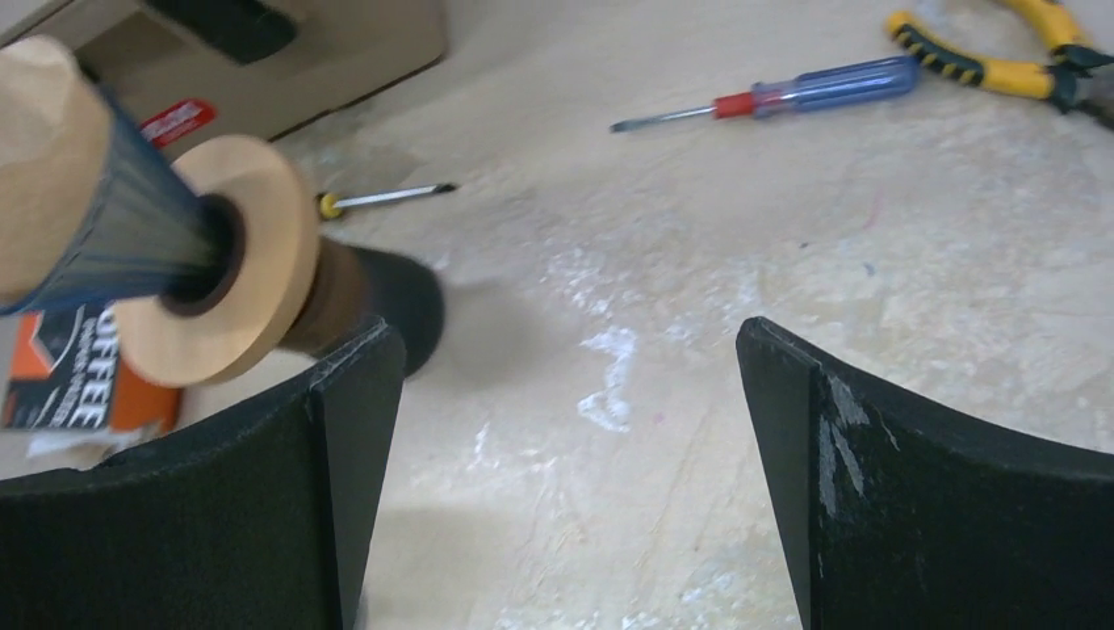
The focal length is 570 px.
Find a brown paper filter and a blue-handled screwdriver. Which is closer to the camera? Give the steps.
Brown paper filter: pixel (46, 143), depth ≈ 17.5 cm
Blue-handled screwdriver: pixel (815, 89), depth ≈ 30.6 cm
Depths: 17.5 < 30.6
Closer: brown paper filter
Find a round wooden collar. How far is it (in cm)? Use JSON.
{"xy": [217, 276], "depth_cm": 25.2}
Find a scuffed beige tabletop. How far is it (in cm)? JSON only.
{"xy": [683, 394], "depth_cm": 30.9}
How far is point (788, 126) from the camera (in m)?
0.323
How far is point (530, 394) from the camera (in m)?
0.342
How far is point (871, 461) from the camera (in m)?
0.086
